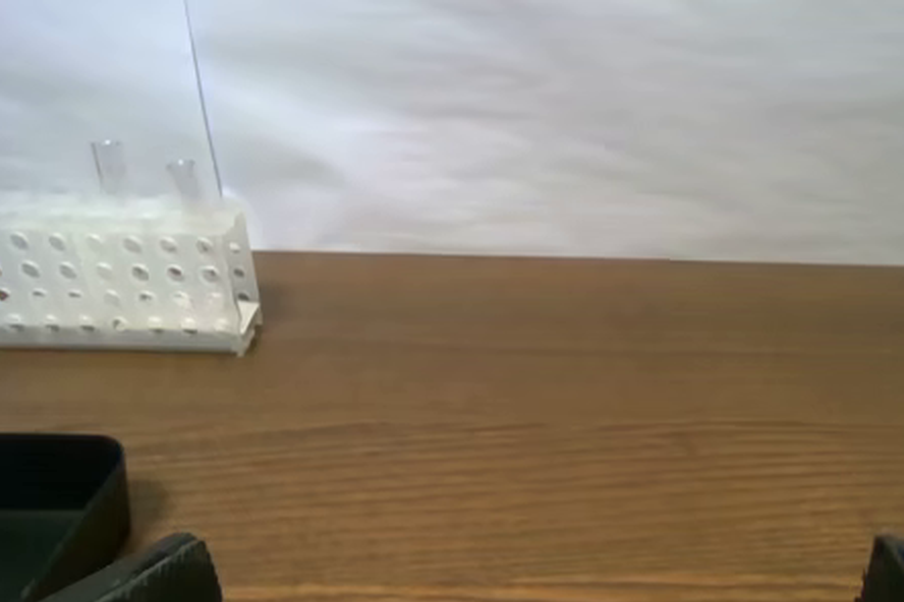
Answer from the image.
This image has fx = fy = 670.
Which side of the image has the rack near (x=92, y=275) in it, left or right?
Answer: left
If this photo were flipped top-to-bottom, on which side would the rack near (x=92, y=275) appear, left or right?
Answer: left
